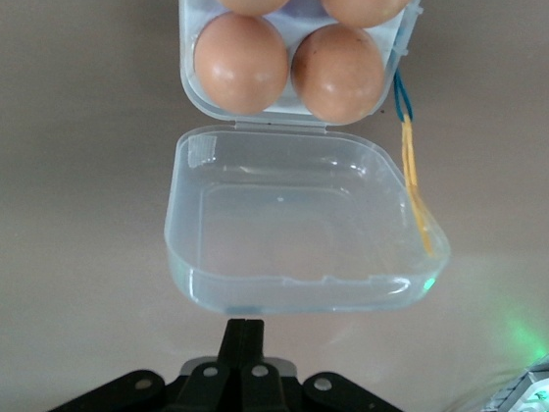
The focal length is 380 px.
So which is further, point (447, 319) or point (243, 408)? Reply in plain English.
Point (447, 319) is more distant.
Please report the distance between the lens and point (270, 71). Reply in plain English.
162 mm.
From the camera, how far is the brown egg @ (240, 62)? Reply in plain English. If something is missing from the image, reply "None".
The depth is 158 mm.
